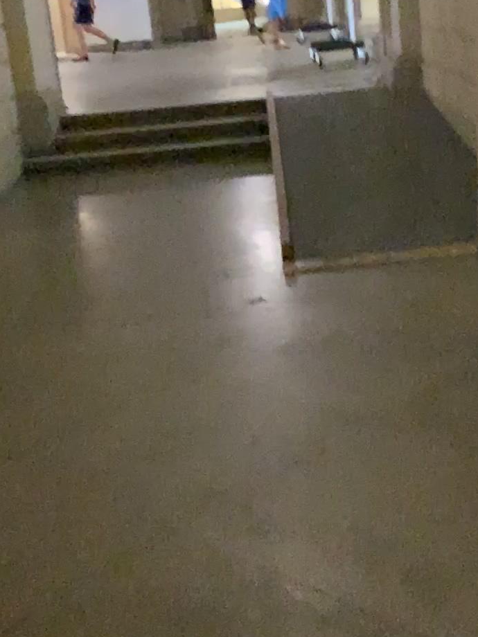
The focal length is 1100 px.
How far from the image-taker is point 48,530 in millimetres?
3056

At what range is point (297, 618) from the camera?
2.52m

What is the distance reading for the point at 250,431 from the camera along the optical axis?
140 inches

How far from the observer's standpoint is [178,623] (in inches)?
101

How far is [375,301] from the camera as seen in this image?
467cm

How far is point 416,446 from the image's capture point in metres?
3.31

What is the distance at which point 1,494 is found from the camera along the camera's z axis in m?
3.30
